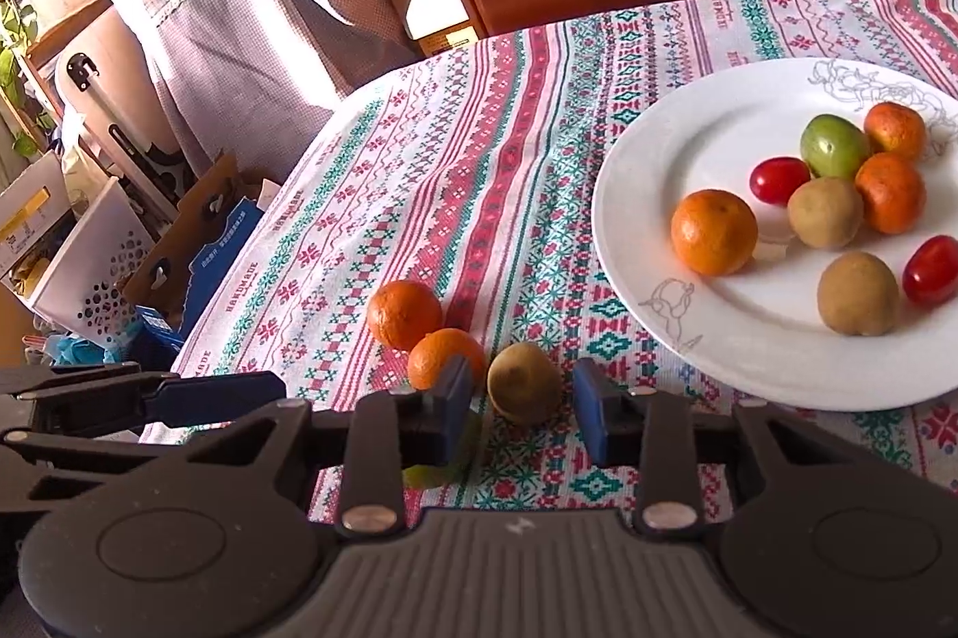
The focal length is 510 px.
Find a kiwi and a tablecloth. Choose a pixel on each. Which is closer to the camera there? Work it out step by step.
Kiwi: at (524, 383), depth ≈ 16.7 cm
Tablecloth: at (458, 145), depth ≈ 33.1 cm
Compare the depths: 16.7 < 33.1
Closer to the camera: kiwi
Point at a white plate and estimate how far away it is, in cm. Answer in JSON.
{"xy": [663, 145], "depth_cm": 23.9}
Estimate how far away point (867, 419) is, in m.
0.128
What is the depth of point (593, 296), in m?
0.205
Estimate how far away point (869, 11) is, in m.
0.273
